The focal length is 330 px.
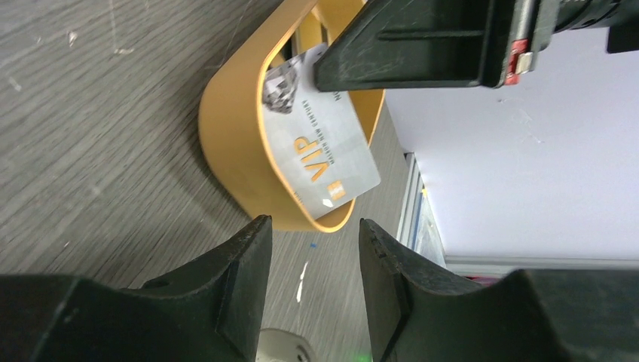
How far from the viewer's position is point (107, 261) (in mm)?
116

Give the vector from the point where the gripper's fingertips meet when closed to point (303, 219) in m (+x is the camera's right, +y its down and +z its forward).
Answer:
(-0.005, 0.000, 0.007)

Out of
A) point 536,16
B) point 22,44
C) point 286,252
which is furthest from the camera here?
point 286,252

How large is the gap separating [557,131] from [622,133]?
0.07 metres

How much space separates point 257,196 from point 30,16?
100 millimetres

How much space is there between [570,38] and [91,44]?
0.44 m

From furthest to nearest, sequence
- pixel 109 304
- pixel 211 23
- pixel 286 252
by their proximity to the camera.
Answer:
pixel 286 252 > pixel 211 23 > pixel 109 304

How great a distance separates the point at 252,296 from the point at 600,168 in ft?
1.75

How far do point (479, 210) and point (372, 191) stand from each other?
1.023ft

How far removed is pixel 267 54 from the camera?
0.14m

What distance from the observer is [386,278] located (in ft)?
0.28

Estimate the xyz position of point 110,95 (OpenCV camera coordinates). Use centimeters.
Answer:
(-7.9, -3.3, 12.2)

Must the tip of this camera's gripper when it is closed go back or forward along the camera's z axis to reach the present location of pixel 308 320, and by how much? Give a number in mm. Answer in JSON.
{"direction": "forward", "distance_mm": 76}

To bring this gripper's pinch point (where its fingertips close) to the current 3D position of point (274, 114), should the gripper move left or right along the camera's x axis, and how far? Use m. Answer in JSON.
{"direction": "left", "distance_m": 0.019}

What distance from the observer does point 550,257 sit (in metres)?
0.59

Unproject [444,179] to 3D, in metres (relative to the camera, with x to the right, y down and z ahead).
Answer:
(0.210, -0.006, 0.544)

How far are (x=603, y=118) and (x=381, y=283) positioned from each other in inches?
18.21

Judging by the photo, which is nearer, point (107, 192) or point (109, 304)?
point (109, 304)

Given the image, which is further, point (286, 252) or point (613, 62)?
point (613, 62)

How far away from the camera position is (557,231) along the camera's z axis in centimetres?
54.2

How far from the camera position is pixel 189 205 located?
149 millimetres

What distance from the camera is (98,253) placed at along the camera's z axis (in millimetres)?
114

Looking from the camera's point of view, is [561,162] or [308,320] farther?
[561,162]

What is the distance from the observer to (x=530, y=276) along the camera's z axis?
0.03m

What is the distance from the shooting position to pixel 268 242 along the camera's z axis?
135mm

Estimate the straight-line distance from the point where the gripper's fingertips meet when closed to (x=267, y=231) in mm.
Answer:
24

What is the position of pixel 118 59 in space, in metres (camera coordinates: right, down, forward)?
(-0.078, -0.048, 0.126)
